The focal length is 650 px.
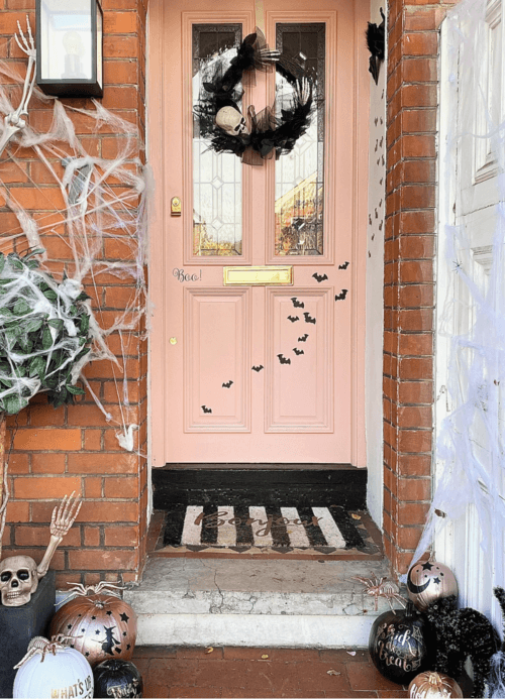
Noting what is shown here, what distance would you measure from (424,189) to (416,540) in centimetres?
132

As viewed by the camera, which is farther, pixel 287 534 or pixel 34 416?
pixel 287 534

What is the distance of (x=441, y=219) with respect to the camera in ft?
7.71

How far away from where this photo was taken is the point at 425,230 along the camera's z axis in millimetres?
2389

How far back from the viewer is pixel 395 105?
8.18ft

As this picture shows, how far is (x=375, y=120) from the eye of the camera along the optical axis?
9.74 feet

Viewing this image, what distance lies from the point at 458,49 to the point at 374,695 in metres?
2.19

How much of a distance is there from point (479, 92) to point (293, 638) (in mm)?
2010

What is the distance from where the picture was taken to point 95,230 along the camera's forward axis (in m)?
2.38

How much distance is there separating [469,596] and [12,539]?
1.65 m

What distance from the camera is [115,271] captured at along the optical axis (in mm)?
2396

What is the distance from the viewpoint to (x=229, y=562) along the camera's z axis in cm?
262

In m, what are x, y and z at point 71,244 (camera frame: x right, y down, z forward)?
(-0.66, -0.38, 2.37)

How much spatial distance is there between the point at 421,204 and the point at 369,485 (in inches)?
56.4

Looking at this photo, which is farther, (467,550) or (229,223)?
(229,223)

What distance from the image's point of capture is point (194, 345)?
10.7 ft

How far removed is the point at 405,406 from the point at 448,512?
407 millimetres

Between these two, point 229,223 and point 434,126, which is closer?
point 434,126

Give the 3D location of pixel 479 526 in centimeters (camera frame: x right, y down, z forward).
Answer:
(74, 58, 211)

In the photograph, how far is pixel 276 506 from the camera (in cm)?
322

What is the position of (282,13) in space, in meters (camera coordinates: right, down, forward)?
(0.14, -1.64, 3.14)
